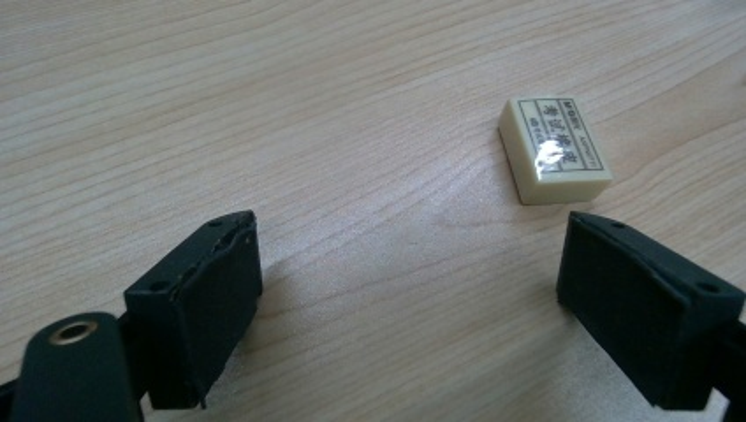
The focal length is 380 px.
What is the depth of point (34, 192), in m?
0.12
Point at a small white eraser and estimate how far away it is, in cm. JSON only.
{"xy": [555, 157], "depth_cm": 10.8}
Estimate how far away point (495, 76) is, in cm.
14.1
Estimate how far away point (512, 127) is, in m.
0.12
